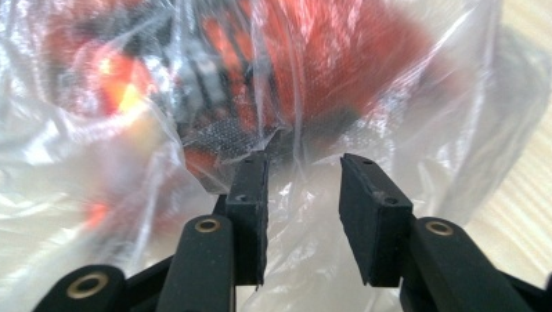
the bag at column 314, row 79 camera distance:
7.7 inches
point column 526, row 184 depth:
7.1 inches
distance from camera to point column 480, row 57:
8.4 inches
point column 379, row 155 vs point column 458, row 25 nearer:
Point column 379, row 155
